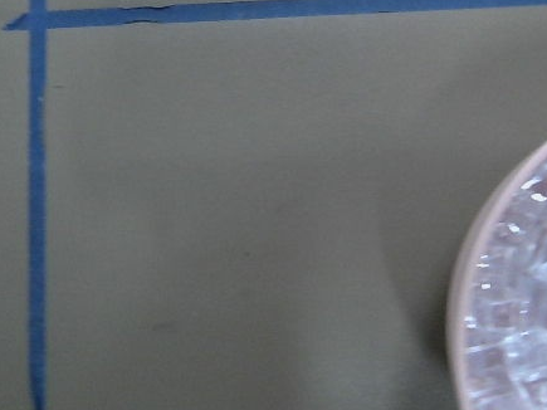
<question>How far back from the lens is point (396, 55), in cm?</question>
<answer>31.5 cm</answer>
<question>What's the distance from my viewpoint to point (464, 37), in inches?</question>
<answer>12.4 in</answer>
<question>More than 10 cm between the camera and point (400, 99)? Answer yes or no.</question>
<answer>yes</answer>
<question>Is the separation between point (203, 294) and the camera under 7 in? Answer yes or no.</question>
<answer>no</answer>
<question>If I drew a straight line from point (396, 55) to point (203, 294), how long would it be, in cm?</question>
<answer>16.8 cm</answer>
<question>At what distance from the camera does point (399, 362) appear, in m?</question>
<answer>0.318 m</answer>
